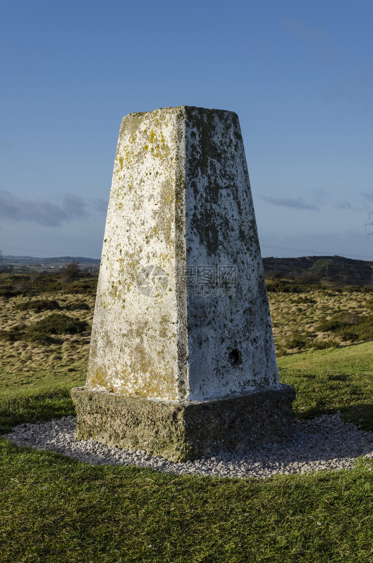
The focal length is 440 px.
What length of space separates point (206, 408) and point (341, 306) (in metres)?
22.9

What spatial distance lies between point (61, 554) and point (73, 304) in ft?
84.9

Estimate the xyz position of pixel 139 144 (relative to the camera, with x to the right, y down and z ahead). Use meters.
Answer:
(-0.56, -1.64, 5.25)

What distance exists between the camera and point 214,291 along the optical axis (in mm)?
4867

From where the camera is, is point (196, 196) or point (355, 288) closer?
point (196, 196)

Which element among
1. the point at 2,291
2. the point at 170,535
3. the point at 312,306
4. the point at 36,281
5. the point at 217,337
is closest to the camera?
the point at 170,535

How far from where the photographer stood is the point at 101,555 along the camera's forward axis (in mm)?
2943

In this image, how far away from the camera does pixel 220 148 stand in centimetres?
521

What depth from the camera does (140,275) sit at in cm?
501

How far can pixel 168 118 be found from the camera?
505cm

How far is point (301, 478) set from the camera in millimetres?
4066

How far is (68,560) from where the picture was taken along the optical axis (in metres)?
2.89

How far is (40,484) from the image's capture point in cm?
382

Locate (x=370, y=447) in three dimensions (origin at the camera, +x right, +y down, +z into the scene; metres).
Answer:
(2.21, 1.99, 5.25)

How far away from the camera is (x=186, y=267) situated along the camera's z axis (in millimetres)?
4727

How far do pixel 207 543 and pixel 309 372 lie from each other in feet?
22.8

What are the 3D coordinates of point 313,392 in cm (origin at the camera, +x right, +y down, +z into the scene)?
(217, 190, 747)

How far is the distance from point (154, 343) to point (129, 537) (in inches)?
81.0

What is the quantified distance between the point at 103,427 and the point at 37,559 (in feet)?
7.24

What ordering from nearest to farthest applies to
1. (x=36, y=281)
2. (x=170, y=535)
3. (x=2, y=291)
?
1. (x=170, y=535)
2. (x=2, y=291)
3. (x=36, y=281)

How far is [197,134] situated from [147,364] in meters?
2.68

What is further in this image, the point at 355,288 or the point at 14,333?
the point at 355,288

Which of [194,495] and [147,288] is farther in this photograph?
[147,288]
